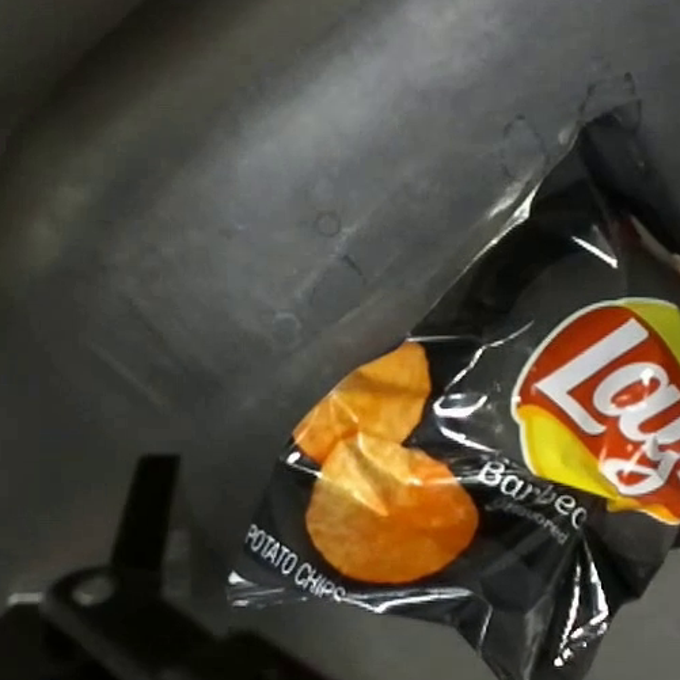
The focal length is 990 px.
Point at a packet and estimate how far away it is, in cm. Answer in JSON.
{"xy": [494, 478], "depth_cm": 24.4}
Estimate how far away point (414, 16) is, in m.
0.247
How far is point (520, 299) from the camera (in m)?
0.244
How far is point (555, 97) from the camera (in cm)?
25.1
